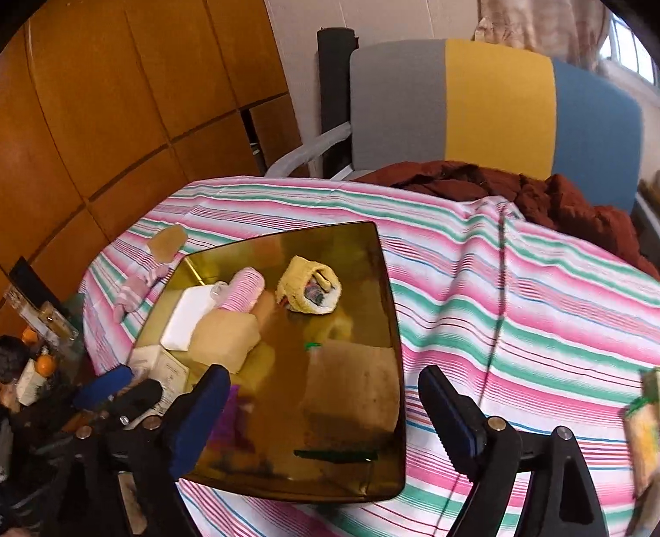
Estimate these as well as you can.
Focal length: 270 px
<question>what depth is the spot at <462, 185> at</question>
<answer>0.558 meters</answer>
<question>what depth is the spot at <382, 351> at</question>
<answer>0.182 meters</answer>
<question>Okay, the spot at <204, 459> versus the spot at <406, 251>: which one's closer to the camera?</question>
<answer>the spot at <204, 459></answer>
<question>Could you estimate how far the spot at <377, 264> is from the camera?</question>
<answer>0.313 meters</answer>
<question>Does the spot at <221, 134> fall at a range of less than 0.45 meters from the camera? Return a boolean.</question>
<answer>false</answer>
<question>Find the distance between the spot at <462, 185> and the spot at <382, 351>.</question>
<answer>0.534 meters</answer>
<question>What's the distance to the spot at <405, 94> from the camera position?</question>
<answer>0.762 meters</answer>
<question>How long would a straight line from the spot at <406, 251> to the spot at <405, 94> be?</question>
<answer>0.749 meters</answer>
